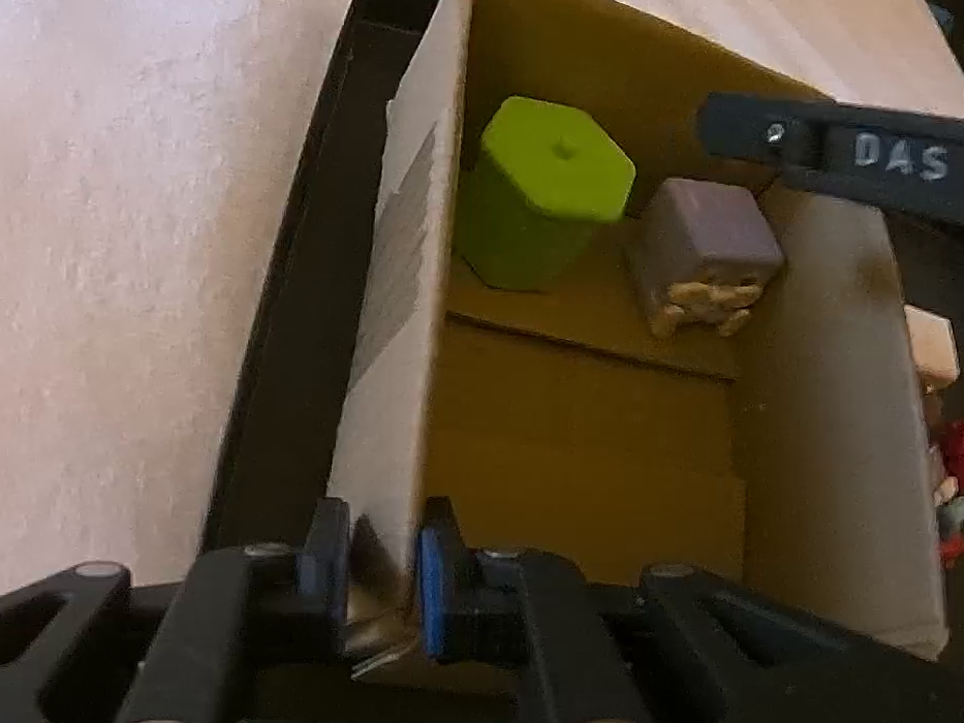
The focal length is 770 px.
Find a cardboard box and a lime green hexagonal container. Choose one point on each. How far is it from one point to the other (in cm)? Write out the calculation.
Cardboard box: at (764, 458), depth: about 25.3 cm
Lime green hexagonal container: at (551, 178), depth: about 24.5 cm
Offset in the image plane: about 12.7 cm
Depth offset = 25.3 - 24.5 = 0.8 cm
Distance = sqrt(offset in the image plane^2 + depth offset^2) = sqrt(12.7^2 + 0.8^2) = 12.7 cm
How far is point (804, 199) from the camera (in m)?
0.256
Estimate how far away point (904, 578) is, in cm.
16.6
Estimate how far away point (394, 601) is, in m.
0.131
